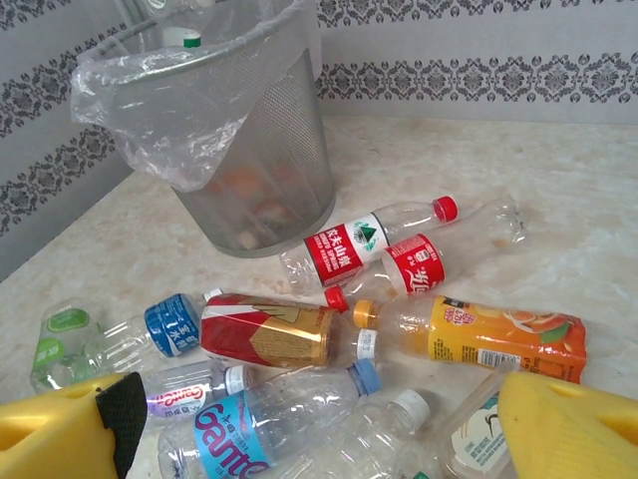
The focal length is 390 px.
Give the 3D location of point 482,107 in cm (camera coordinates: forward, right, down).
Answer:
(65.4, 27.5, -22.9)

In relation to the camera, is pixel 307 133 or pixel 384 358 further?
pixel 307 133

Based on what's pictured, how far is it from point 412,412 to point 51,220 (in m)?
0.785

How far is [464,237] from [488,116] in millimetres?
326

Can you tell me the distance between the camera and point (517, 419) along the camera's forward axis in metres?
0.086

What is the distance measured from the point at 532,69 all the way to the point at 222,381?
607 mm

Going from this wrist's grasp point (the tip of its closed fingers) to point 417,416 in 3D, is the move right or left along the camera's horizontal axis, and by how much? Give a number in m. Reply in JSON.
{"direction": "right", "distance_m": 0.083}

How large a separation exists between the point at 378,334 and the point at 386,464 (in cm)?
11.4

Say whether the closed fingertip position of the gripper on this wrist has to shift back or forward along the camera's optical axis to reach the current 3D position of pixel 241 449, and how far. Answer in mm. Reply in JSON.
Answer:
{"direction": "forward", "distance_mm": 220}

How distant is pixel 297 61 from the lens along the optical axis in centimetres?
41.9

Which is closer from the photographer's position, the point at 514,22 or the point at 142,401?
the point at 142,401

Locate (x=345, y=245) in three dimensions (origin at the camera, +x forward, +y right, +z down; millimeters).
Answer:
(455, 30, 3)

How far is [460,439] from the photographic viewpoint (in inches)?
11.23

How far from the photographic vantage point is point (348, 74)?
73.0cm

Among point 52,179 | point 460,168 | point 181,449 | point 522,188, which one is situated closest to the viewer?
point 181,449

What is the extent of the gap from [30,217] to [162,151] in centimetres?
53.4

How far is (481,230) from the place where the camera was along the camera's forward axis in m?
0.454

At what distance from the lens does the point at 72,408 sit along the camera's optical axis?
0.072 m

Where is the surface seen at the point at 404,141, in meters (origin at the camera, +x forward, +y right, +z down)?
(0.681, 0.148, -0.178)

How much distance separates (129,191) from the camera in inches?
30.98

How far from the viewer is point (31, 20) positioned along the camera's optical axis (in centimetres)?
69.2

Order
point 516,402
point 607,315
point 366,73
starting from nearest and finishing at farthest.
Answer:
point 516,402
point 607,315
point 366,73

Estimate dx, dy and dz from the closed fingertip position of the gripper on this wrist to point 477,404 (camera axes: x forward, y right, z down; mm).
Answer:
(208, 121, 89)

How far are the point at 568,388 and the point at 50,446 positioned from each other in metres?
0.097

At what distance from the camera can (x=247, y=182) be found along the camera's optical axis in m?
0.455

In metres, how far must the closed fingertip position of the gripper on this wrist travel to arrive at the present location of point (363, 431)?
0.302

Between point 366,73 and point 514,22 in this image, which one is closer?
point 514,22
